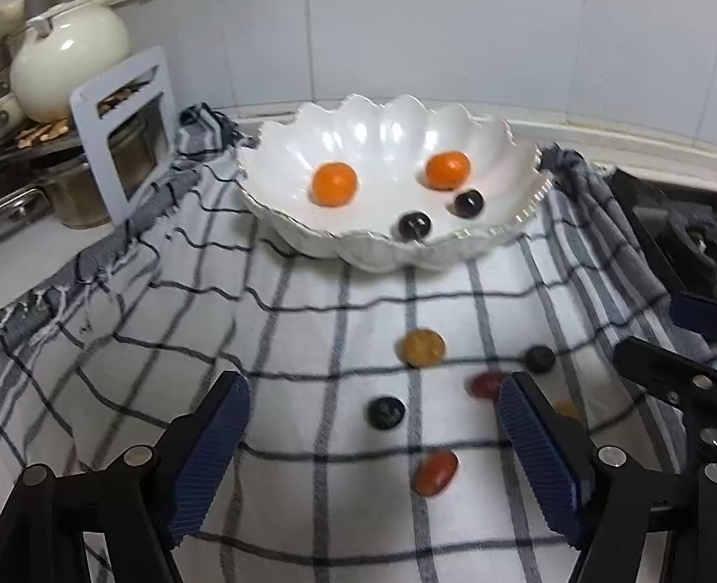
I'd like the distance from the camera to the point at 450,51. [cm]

Maybe 40.5 centimeters.

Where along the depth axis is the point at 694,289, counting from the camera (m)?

It's about 0.245 meters away.

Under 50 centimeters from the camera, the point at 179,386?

Yep

